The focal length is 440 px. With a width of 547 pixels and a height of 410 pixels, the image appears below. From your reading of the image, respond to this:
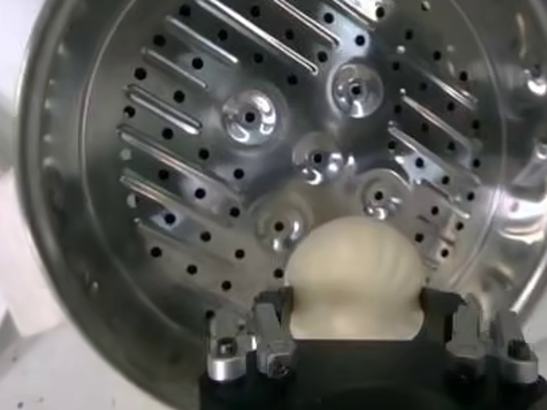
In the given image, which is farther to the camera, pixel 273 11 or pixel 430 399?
pixel 273 11

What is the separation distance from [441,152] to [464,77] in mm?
56

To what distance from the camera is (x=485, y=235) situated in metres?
0.31

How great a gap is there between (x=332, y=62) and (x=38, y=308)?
21.5 cm

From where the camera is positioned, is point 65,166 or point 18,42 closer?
point 65,166

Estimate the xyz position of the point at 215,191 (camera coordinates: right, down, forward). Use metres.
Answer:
(-0.036, -0.009, 0.292)

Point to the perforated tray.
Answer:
(171, 120)

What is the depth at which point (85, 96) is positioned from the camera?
0.850ft

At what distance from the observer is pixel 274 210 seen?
298 millimetres

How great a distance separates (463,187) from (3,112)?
0.38 m

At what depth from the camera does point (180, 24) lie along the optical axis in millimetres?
267

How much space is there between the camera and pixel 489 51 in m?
0.28

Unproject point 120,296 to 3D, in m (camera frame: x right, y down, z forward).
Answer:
(-0.085, 0.051, 0.263)

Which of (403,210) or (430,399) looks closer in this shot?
(430,399)

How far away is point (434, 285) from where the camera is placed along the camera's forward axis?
0.32m

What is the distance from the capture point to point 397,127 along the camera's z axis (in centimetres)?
29.4

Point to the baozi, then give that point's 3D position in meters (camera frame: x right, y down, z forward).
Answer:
(354,274), at (0.041, 0.035, 0.221)

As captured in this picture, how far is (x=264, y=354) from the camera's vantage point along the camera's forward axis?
14.8 centimetres

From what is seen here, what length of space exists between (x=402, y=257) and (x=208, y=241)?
132 mm
